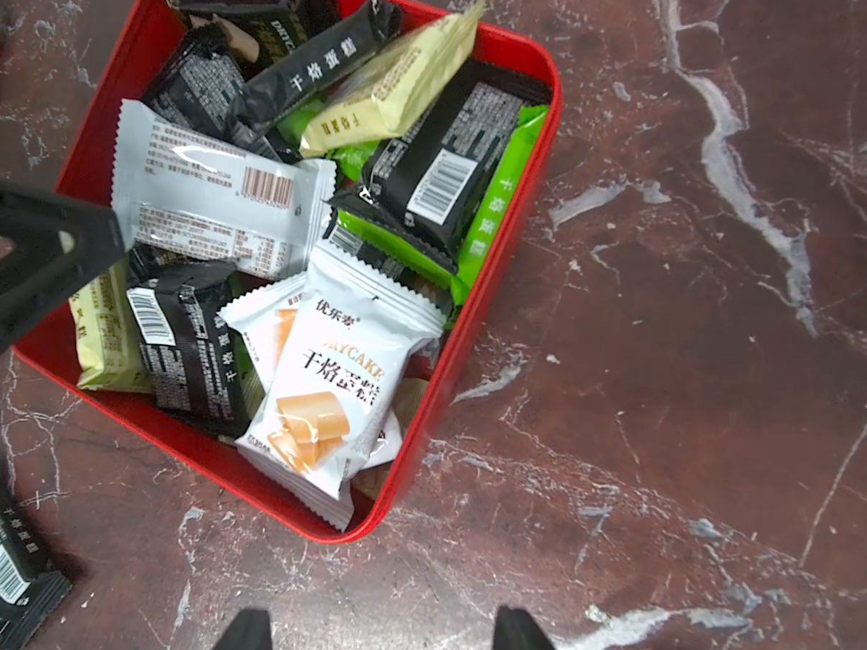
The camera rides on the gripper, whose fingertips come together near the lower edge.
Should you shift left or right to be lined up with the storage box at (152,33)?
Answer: Left
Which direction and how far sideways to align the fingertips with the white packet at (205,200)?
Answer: Left 7.5 cm
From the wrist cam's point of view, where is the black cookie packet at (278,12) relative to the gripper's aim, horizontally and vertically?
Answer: Left 4.5 cm, up 11.6 cm
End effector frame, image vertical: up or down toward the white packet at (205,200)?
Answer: Up
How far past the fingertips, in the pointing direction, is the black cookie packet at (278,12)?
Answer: Approx. 18.4 cm
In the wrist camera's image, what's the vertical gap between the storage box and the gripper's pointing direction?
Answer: Up 11.0 cm
